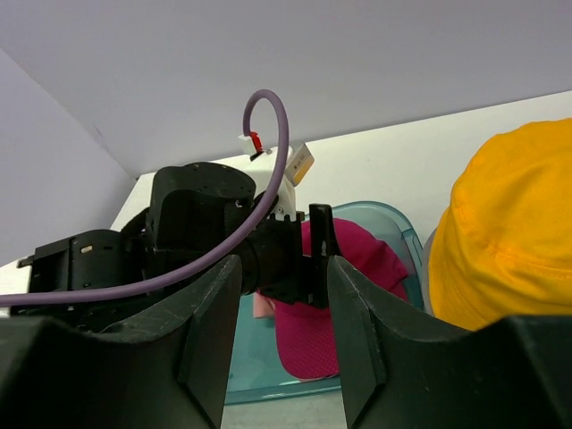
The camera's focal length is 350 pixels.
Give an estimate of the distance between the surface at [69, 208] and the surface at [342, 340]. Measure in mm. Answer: 931
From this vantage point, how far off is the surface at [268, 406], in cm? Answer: 45.9
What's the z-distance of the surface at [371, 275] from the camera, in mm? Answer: 429
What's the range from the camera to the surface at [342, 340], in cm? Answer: 10.9
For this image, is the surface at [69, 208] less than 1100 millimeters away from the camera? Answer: yes
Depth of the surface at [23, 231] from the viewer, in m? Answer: 0.761
